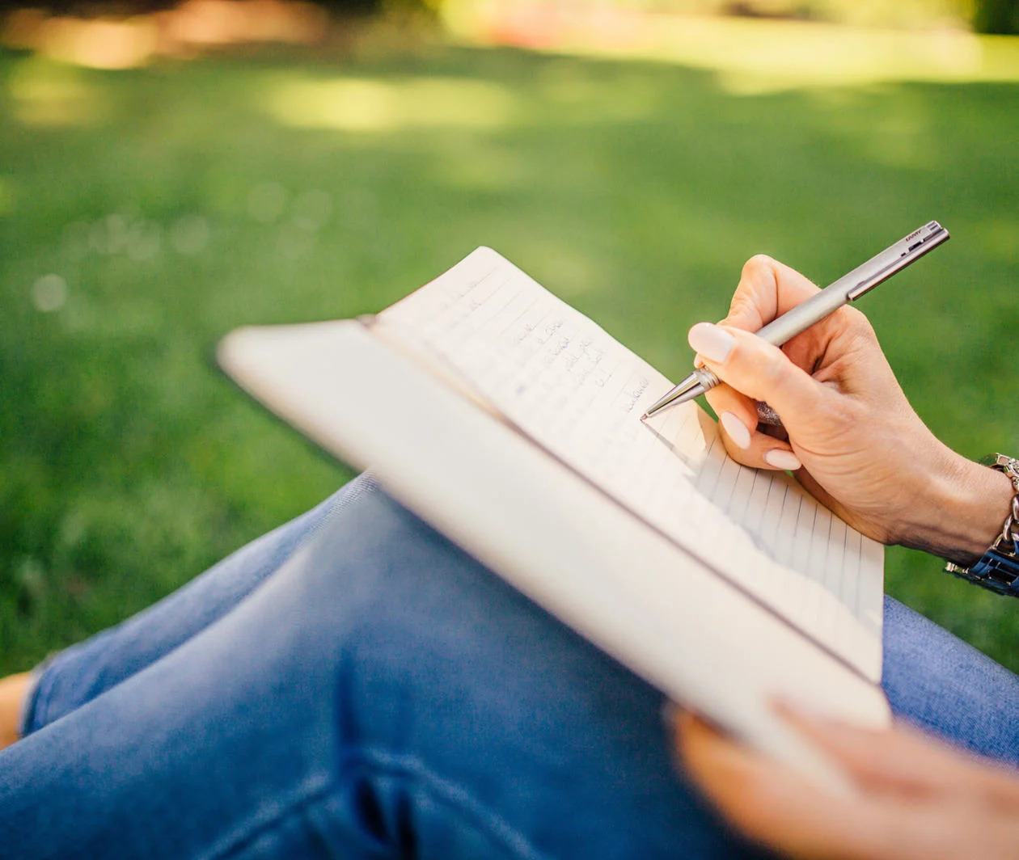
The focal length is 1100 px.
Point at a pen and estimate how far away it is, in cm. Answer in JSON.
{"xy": [820, 304], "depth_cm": 38.9}
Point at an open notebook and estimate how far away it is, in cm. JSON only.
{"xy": [591, 492], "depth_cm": 30.0}
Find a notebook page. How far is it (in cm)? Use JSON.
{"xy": [648, 457], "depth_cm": 33.8}
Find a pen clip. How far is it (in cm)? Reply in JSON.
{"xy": [901, 257], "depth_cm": 39.3}
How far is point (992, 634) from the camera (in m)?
0.56
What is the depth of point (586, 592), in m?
0.27
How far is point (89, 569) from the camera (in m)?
0.58
